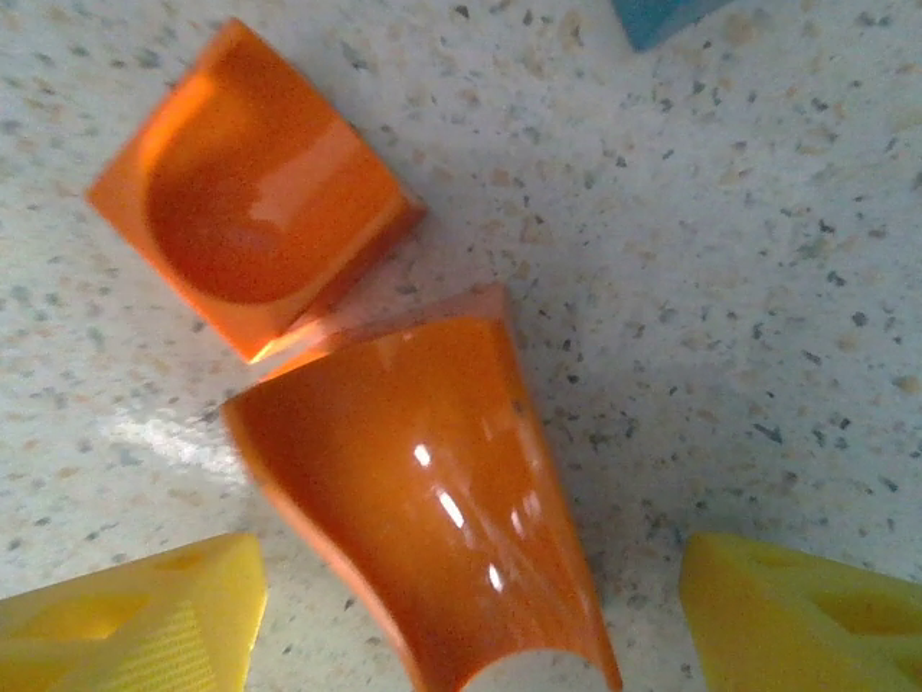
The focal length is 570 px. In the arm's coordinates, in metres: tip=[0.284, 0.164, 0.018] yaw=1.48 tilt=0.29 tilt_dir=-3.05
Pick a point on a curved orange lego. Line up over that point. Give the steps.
Curved orange lego: at (251, 195)
Where the gripper would land: (473, 535)
Gap right in the image ≈ -0.030 m
Gap up in the image ≈ 0.058 m
Image right, in the arm's axes = (cos(yaw), sin(yaw)) = (cos(1.48), sin(1.48)) = (0.091, 0.996)
Image up, in the arm's axes = (-sin(yaw), cos(yaw)) = (-0.996, 0.091)
Move = gap right × image right + gap up × image up = -0.030 × (0.091, 0.996) + 0.058 × (-0.996, 0.091) = (-0.060, -0.025) m
Target = tip + move = (0.284, 0.164) + (-0.060, -0.025) = (0.224, 0.139) m
Length of the move = √((-0.060)² + (-0.025)²) = 0.065 m
Lined up already (within 0.02 m)? 0.065 ≥ 0.02, so no
